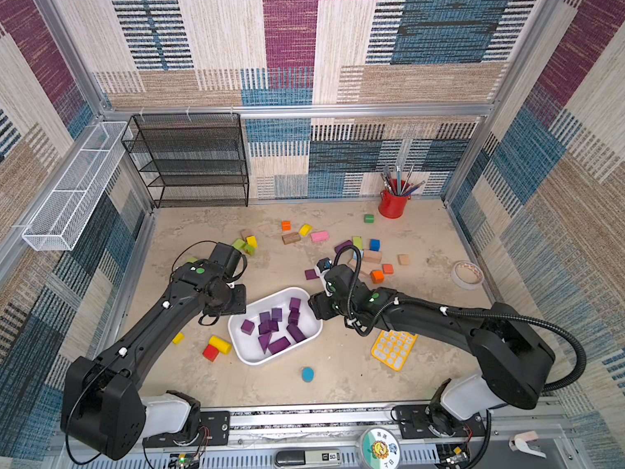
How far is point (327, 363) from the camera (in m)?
0.851
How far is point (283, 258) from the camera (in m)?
1.066
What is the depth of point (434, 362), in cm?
84.5
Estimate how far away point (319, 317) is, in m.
0.808
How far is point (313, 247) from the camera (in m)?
1.093
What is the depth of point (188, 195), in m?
1.251
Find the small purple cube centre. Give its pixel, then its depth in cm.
(247, 327), 89.6 cm
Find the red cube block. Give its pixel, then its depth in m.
(211, 352), 0.859 m
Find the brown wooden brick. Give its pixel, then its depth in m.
(290, 237), 1.106 m
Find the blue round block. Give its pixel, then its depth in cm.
(308, 374), 81.3 cm
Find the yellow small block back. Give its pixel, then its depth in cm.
(306, 228), 114.1 cm
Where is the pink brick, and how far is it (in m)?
(318, 236), 1.116 m
